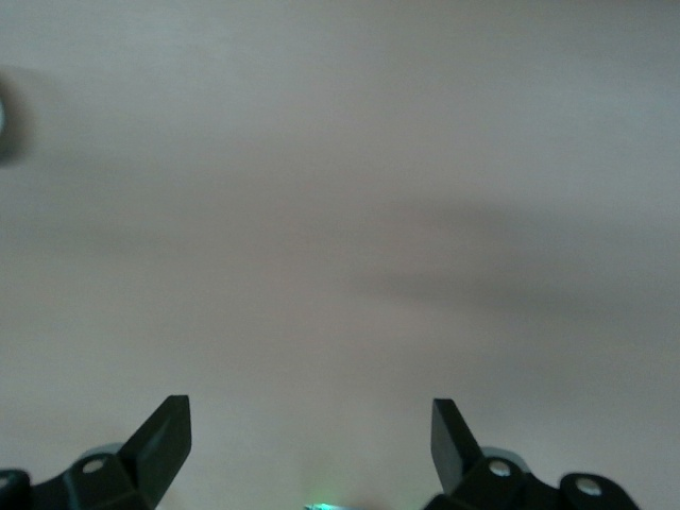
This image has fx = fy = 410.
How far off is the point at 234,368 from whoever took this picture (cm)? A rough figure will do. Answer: It's roughly 60 centimetres from the lens.
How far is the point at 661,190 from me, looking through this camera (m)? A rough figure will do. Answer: That's 0.51 metres.
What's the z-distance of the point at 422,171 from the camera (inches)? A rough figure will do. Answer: 20 inches or so.
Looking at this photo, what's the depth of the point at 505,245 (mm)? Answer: It's 535 millimetres away.
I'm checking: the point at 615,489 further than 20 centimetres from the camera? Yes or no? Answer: No
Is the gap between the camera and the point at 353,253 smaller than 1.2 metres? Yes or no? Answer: Yes
